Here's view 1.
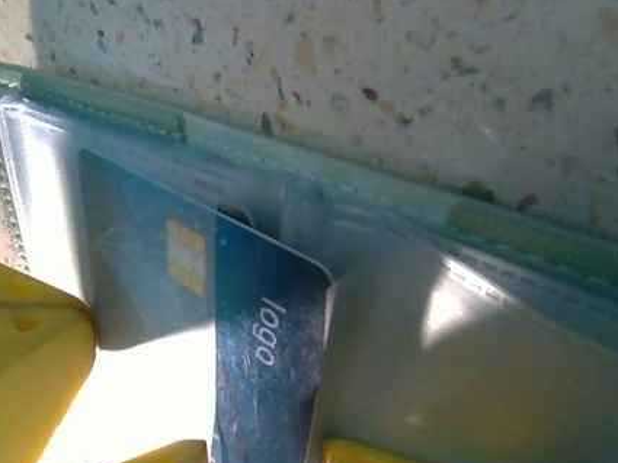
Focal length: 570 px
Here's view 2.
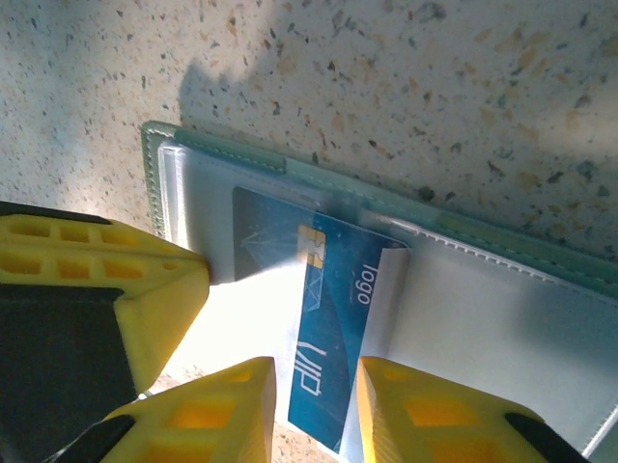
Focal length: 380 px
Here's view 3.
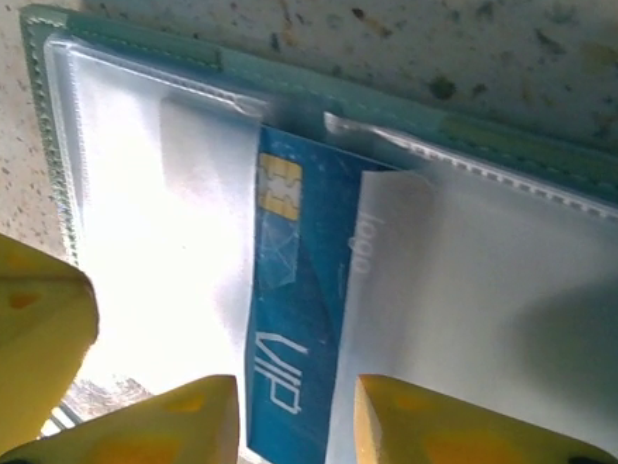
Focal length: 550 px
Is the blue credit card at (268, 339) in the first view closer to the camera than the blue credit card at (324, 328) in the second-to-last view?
Yes
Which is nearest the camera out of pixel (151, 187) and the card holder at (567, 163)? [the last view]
card holder at (567, 163)
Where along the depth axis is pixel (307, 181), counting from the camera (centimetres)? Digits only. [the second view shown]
10.0
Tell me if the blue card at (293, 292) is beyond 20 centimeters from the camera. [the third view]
No
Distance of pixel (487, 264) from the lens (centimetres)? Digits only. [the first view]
6.6
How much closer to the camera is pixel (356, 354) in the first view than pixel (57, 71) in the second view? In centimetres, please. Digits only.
7.8
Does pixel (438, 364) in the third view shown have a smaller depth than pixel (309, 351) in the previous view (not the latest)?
Yes
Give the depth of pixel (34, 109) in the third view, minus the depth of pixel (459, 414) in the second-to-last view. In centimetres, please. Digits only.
8.1
